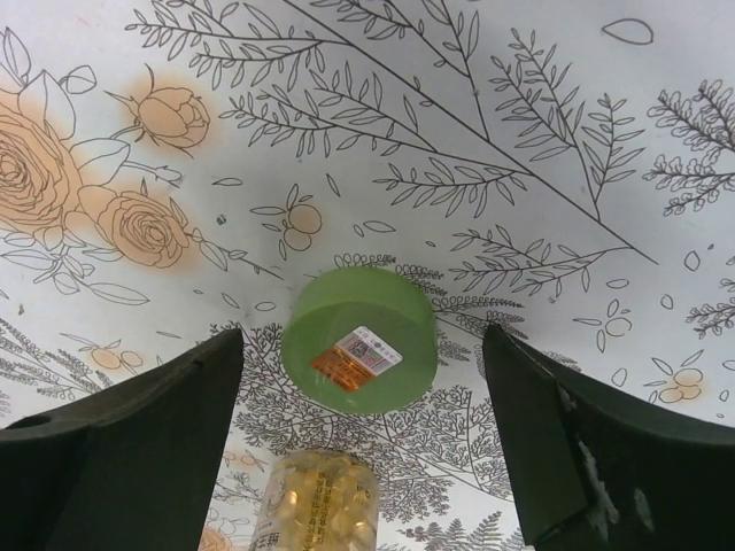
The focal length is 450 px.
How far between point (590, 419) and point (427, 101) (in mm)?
80

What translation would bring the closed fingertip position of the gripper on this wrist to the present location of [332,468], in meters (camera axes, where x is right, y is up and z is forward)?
(-0.014, -0.060, 0.040)

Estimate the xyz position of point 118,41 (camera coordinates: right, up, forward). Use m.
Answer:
(-0.062, 0.059, 0.110)

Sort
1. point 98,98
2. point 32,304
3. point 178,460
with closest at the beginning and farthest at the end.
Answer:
point 178,460, point 98,98, point 32,304

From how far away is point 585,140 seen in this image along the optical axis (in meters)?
0.114

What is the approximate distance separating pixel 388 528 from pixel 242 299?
15.6 centimetres

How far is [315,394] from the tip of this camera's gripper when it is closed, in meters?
0.025

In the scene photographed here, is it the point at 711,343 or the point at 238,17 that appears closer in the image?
the point at 238,17

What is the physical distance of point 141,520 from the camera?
83mm

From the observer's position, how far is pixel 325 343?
139mm

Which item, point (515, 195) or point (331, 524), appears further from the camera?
point (331, 524)

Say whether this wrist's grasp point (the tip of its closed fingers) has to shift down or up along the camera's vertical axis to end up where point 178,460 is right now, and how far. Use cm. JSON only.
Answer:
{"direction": "down", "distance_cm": 2.1}

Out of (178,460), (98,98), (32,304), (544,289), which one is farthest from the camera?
(32,304)

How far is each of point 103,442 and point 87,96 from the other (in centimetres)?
9.4

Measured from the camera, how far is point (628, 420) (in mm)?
75

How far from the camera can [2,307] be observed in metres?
0.165

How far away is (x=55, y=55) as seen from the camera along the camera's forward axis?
113 millimetres

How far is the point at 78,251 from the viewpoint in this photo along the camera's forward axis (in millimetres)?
148

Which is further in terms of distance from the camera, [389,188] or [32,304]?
[32,304]

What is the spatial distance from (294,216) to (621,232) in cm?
9.4

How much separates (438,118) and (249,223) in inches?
2.46

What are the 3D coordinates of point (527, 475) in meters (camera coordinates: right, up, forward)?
(0.039, -0.048, 0.110)

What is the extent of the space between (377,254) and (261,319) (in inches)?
1.95

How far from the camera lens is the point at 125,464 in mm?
77

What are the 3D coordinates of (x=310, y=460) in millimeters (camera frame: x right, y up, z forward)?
(-25, -77, 193)

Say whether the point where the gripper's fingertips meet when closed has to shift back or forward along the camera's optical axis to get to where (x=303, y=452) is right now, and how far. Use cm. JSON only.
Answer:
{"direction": "forward", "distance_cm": 4.8}

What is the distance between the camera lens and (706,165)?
115 mm
